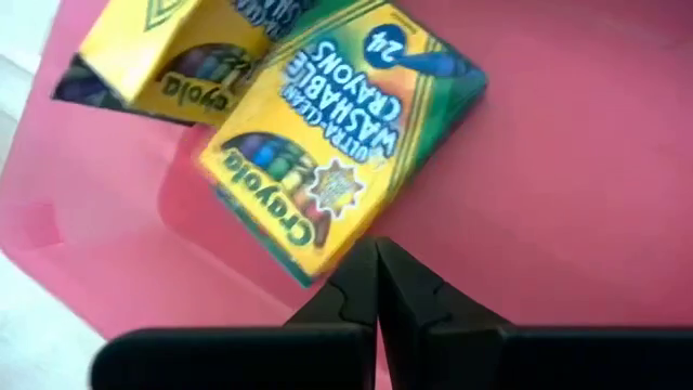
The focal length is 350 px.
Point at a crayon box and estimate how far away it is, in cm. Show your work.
Position in the image: (324, 255)
Endpoints: (246, 223), (417, 24)
Apparent span = sqrt((417 - 246)^2 + (223 - 24)^2) = 262 px
True span: about 9.3 cm
Distance = focal length * true span / apparent span = 350 * 9.3 / 262 = 12.4 cm
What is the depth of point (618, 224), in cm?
13.0
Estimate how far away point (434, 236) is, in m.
0.149
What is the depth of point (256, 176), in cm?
12.8
